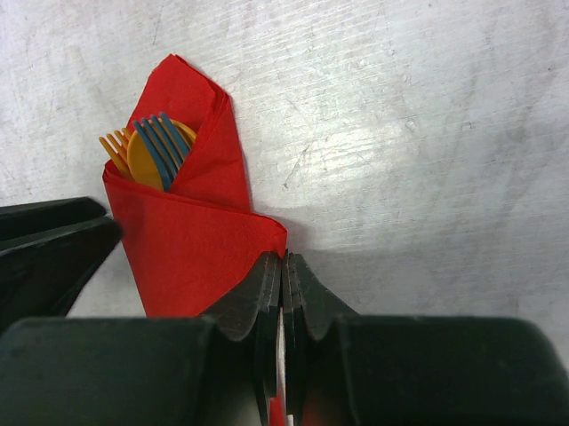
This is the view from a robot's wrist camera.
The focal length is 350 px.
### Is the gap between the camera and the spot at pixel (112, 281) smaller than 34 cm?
Yes.

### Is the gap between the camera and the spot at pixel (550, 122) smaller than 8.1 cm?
No.

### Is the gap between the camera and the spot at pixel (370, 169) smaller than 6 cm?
No.

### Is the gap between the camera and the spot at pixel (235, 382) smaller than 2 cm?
No.

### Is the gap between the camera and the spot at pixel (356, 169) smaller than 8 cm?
No.

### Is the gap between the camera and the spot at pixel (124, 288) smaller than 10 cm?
No.

